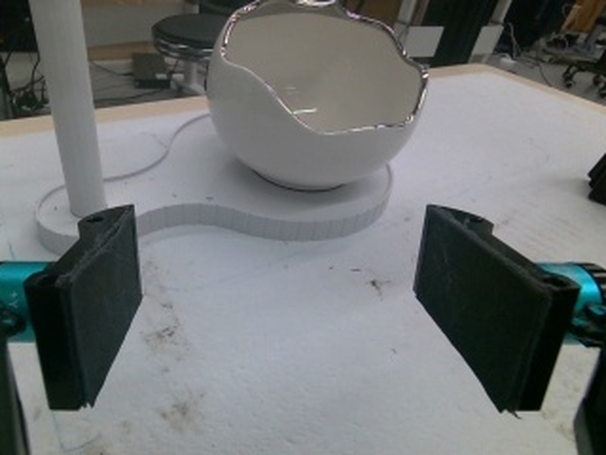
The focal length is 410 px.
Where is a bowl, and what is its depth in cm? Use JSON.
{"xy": [315, 105], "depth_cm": 31.1}
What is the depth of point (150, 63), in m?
2.348
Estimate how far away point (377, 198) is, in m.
0.281
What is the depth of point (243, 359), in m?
0.186
